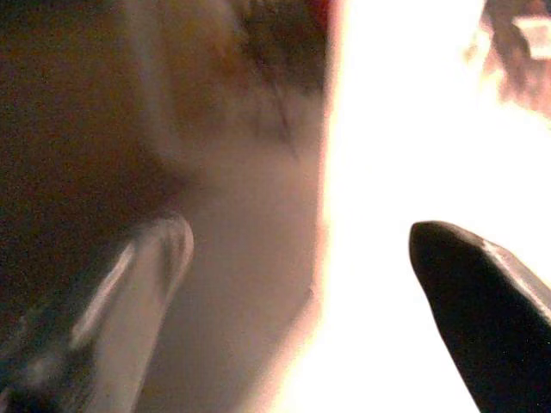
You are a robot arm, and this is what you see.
Question: I need to know which is nearer the camera, the spot at pixel 148,342 or the spot at pixel 278,319.
Answer: the spot at pixel 148,342

